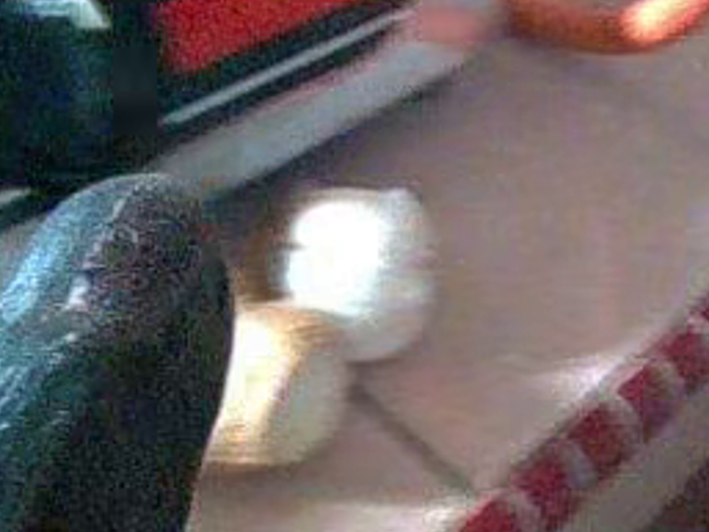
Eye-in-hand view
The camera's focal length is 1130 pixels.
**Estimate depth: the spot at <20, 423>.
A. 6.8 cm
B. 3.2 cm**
A

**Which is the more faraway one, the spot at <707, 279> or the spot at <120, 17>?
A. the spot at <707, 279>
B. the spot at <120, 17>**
A

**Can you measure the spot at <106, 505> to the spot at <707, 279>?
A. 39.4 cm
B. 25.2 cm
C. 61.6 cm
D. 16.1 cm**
B

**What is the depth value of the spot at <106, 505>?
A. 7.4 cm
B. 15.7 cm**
A

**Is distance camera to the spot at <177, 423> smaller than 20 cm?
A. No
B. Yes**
B

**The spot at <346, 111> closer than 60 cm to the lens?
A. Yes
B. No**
A

